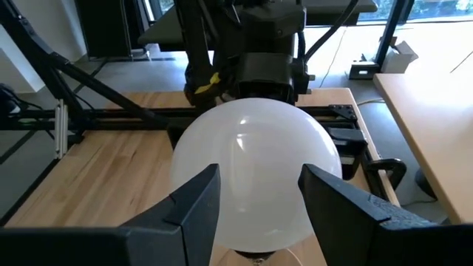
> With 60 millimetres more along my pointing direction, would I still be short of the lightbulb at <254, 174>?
No.
